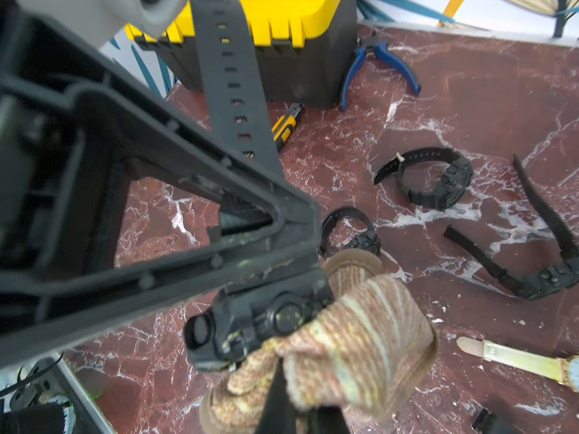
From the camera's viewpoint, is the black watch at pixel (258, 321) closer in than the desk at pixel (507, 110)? yes
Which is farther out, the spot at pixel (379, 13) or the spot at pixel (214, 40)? spot at pixel (379, 13)
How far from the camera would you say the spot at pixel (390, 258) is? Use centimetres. 30.1
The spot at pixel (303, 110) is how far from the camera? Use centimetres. 42.2
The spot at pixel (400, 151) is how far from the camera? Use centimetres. 34.4
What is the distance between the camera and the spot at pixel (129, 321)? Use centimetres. 5.4
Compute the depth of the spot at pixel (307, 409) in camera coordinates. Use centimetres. 6.6
